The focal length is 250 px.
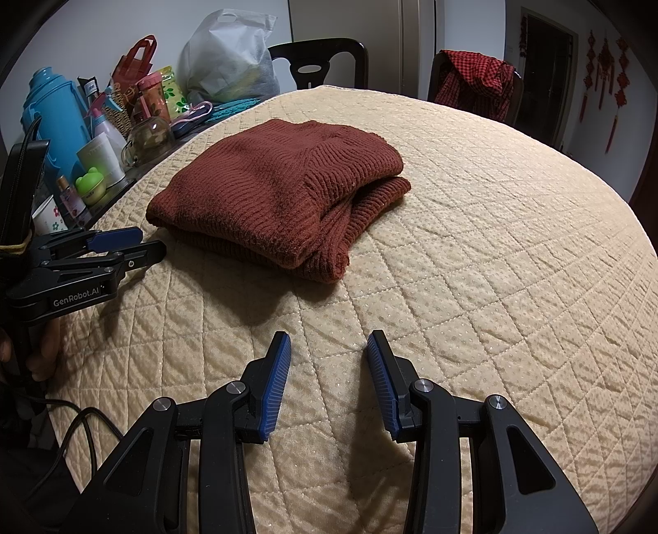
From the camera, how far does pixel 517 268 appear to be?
0.459 ft

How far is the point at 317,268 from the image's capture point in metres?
0.13

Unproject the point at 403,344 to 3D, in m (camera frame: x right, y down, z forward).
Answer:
(0.039, 0.035, 0.118)

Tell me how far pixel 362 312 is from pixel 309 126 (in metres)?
0.21

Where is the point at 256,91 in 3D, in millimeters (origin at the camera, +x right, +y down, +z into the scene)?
(-214, -562, 610)

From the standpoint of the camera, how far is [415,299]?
0.438ft

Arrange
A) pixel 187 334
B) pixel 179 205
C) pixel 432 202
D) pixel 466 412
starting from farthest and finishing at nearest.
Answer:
pixel 432 202 → pixel 179 205 → pixel 187 334 → pixel 466 412

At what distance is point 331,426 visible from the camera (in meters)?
0.10

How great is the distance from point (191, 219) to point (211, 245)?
0.080 feet

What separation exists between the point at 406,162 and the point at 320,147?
0.11m

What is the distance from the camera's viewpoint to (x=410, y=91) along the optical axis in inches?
31.87

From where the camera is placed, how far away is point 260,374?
0.279ft

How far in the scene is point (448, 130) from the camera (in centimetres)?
31.6

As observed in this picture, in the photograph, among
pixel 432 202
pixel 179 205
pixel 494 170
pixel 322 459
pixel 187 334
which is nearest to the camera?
pixel 322 459

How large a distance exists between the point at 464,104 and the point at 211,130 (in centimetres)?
89.4

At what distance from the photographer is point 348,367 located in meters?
0.11

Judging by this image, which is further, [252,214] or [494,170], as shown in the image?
[494,170]

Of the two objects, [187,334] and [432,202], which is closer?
[187,334]

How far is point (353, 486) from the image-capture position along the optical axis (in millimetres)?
77

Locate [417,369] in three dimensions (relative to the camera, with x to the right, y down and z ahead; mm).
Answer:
(44, 45, 109)

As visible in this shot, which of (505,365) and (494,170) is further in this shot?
(494,170)

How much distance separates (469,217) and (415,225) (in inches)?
2.02

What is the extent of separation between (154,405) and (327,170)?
5.82 inches
